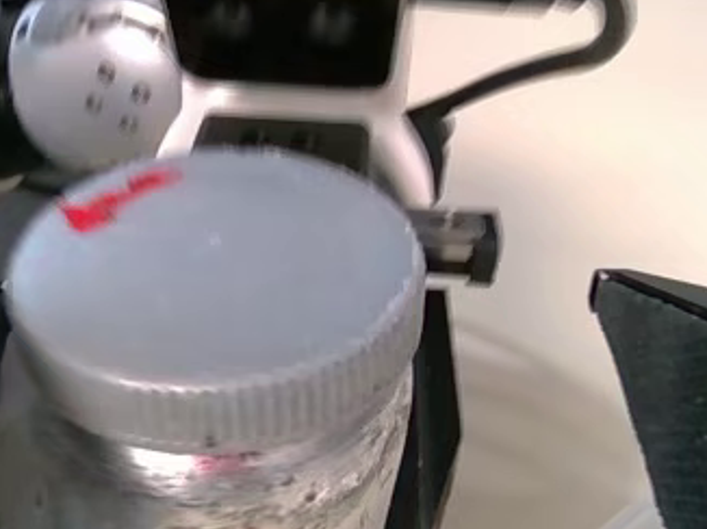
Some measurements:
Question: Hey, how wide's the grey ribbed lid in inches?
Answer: 1.8 inches

